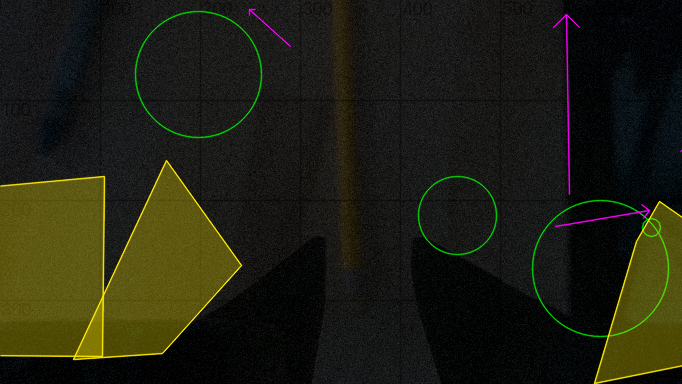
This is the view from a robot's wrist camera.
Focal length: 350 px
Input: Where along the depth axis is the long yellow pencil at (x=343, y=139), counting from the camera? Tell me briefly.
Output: It's about 5.5 inches away.
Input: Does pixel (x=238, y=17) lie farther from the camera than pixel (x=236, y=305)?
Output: yes
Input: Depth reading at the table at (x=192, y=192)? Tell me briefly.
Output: Looks like 5.3 inches.
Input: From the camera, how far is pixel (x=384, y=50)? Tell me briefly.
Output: 5.9 inches or so.
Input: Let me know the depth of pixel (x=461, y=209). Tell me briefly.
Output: 5.5 inches from the camera.
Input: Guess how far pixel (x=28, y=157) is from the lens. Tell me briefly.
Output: Pixel (x=28, y=157) sits about 5.2 inches away.
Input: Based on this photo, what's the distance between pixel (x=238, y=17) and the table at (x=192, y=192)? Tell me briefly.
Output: approx 3.1 inches
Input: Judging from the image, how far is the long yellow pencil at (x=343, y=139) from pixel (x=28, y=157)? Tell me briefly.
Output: Close to 4.8 inches.
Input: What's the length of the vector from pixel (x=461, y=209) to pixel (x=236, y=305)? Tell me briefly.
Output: Roughly 4.1 inches.
